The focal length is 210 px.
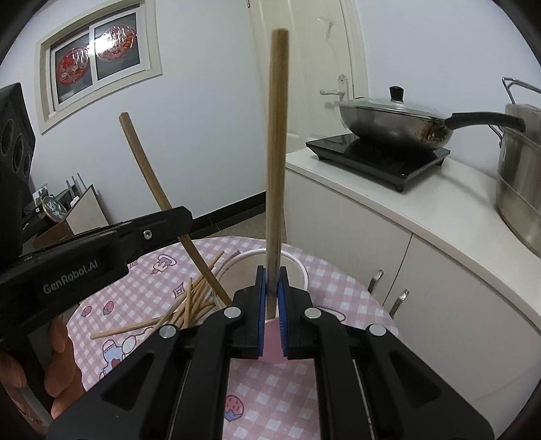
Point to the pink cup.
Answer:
[274,352]

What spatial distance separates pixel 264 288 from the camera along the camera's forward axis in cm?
10.0

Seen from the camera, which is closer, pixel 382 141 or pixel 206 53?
pixel 382 141

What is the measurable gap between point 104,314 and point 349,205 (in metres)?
0.503

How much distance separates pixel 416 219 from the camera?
0.264m

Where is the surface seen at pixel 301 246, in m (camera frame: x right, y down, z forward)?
(0.097, 0.078, 0.622)

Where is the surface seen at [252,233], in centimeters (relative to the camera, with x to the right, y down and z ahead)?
(-12.7, 9.7, 157.9)

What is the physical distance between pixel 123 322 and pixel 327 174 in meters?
0.481

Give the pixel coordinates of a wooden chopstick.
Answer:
[277,169]

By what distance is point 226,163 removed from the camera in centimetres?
158.5

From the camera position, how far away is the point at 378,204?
317 mm

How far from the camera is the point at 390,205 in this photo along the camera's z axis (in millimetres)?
304

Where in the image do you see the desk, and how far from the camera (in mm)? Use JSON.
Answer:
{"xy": [325, 291], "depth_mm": 270}

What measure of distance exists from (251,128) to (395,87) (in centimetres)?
132.2

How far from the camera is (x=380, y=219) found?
0.323 meters

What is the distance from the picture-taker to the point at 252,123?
1.529 meters

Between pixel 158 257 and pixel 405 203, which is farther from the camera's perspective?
pixel 158 257

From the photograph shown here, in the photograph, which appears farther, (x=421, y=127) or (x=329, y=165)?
(x=329, y=165)

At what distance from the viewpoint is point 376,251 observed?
0.355m

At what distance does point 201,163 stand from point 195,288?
1384 millimetres
